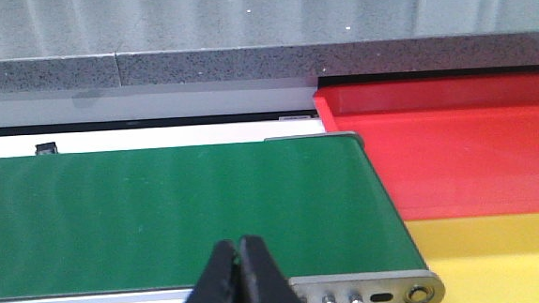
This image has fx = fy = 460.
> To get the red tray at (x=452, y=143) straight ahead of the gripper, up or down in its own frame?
down
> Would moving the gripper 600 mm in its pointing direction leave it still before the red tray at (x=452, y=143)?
No
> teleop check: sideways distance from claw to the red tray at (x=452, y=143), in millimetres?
right 218
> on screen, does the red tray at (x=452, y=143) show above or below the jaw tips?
Above
